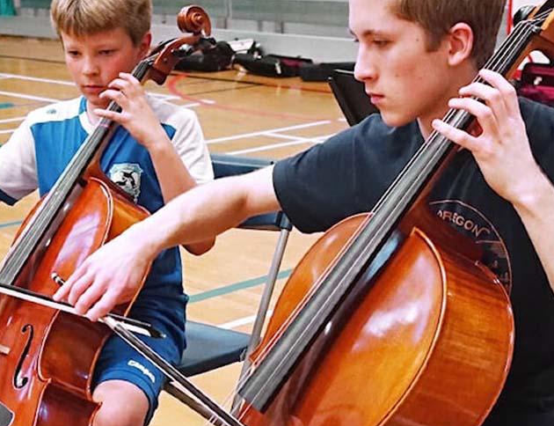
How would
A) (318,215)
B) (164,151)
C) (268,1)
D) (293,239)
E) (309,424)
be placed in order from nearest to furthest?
(309,424)
(318,215)
(164,151)
(293,239)
(268,1)

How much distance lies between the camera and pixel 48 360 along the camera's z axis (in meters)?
1.88

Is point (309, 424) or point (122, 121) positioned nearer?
point (309, 424)

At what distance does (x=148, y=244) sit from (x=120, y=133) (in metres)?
0.64

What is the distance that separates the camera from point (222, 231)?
5.95 feet

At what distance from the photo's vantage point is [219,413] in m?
1.32

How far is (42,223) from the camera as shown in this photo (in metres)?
2.05

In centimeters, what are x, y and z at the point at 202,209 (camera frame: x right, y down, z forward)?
(-12, -1, 177)

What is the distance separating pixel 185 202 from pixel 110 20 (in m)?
0.62

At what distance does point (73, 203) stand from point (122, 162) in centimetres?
20

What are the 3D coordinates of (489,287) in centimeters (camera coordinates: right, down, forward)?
(28, 10, 142)

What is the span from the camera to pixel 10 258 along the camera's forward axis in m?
2.03

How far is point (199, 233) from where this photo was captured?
177cm

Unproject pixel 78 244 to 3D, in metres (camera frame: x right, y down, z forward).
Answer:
(-0.38, 0.06, 2.01)

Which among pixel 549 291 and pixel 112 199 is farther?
pixel 112 199

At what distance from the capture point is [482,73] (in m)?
1.35

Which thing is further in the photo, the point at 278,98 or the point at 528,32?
the point at 278,98

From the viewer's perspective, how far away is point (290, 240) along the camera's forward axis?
460cm

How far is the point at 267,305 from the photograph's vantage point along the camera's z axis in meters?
2.73

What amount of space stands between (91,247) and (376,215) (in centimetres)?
68

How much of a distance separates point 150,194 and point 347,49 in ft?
23.8

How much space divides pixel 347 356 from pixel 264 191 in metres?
0.41

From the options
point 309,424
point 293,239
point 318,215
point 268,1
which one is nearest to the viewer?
point 309,424
